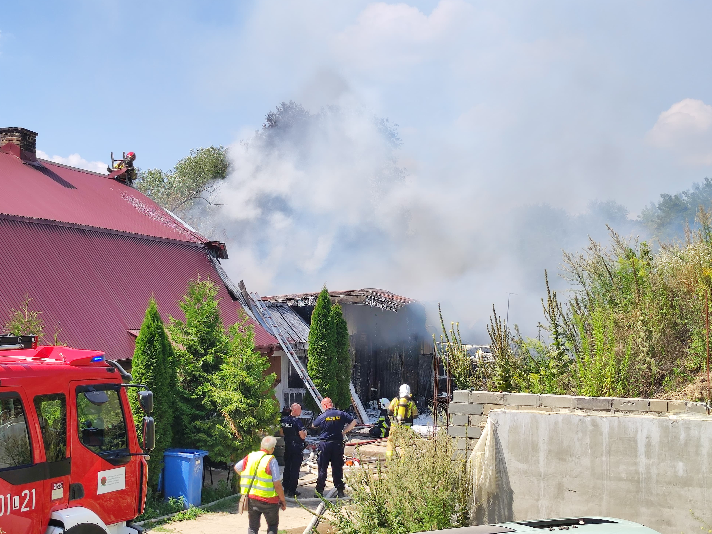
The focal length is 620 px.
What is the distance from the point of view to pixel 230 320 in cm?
1510

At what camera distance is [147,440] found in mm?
6483

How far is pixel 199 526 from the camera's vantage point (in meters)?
8.82

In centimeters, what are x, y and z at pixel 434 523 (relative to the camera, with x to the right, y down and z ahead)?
(76, 248, 603)

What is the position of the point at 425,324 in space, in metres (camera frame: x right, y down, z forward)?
(2.25, 1.87, 20.25)

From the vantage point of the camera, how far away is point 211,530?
8.64 metres

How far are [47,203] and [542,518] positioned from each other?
12003 mm

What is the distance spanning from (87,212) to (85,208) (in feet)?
1.07

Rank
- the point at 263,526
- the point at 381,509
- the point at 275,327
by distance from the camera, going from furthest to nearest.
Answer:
the point at 275,327 → the point at 263,526 → the point at 381,509

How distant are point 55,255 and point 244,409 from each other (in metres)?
5.31

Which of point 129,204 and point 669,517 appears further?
point 129,204

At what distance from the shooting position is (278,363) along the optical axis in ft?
55.0

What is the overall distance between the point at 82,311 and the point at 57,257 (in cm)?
142

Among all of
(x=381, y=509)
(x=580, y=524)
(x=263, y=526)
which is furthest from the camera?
(x=263, y=526)

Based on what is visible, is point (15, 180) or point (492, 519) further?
point (15, 180)

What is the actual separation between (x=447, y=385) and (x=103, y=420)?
224 inches

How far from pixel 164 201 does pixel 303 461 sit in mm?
32490

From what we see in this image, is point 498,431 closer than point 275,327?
Yes

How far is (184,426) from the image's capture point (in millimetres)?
10101

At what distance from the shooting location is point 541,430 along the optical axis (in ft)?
22.1

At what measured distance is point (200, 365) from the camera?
10531 millimetres

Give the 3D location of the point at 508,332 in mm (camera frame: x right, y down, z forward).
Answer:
(2133, 918, 8740)

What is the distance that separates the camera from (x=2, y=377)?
536 centimetres
